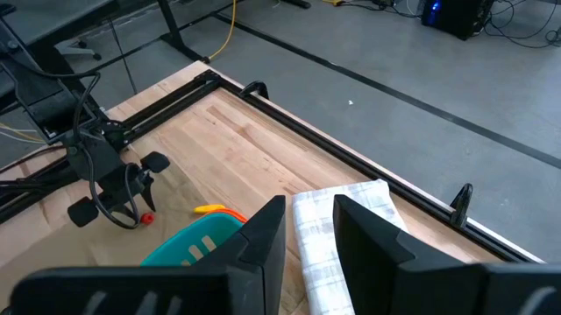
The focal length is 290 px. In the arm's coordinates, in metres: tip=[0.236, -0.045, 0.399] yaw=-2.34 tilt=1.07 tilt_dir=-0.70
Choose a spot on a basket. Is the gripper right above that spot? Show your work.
Basket: pixel (209, 231)
Going straight down, the gripper lands: below the image
Offset right in the image ≈ -0.190 m
Offset up in the image ≈ 0.167 m
Image right, in the arm's axes = (cos(yaw), sin(yaw)) = (cos(-2.34), sin(-2.34)) = (-0.696, -0.718)
Image up, in the arm's axes = (-sin(yaw), cos(yaw)) = (0.718, -0.696)
Move = offset right · image right + offset up · image up = -0.190 · (-0.696, -0.718) + 0.167 · (0.718, -0.696) = (0.252, 0.020) m
Goal = tip + move = (0.236, -0.045) + (0.252, 0.020) = (0.488, -0.025) m
Length of the move = √(0.252² + 0.020²) = 0.253 m
Lined up (within 0.02 m)? 0.253 ≥ 0.02, so no
